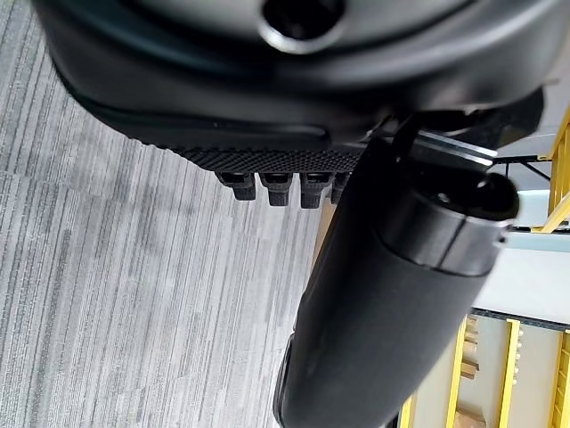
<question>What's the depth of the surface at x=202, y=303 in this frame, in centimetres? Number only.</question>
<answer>83.3</answer>
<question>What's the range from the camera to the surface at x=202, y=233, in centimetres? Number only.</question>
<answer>80.8</answer>
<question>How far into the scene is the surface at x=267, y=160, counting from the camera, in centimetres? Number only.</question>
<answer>9.0</answer>
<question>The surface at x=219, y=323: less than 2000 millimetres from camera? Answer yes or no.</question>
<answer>Yes</answer>
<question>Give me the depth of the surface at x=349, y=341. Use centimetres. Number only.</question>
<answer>7.1</answer>
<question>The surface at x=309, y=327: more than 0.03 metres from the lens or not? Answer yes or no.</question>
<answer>Yes</answer>
